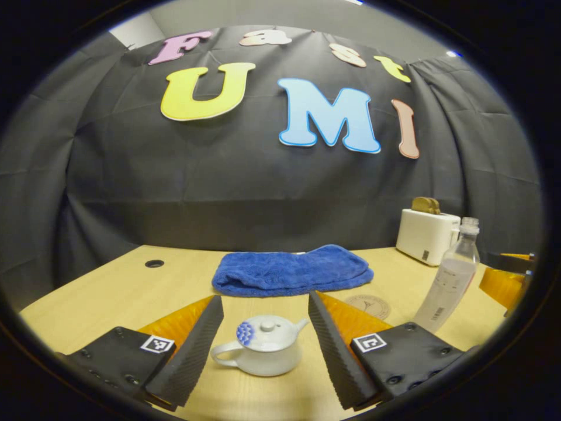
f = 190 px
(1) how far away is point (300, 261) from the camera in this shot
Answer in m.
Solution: about 0.455 m
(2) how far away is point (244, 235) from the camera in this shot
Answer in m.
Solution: about 0.602 m
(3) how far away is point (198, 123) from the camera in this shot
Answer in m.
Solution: about 0.524 m
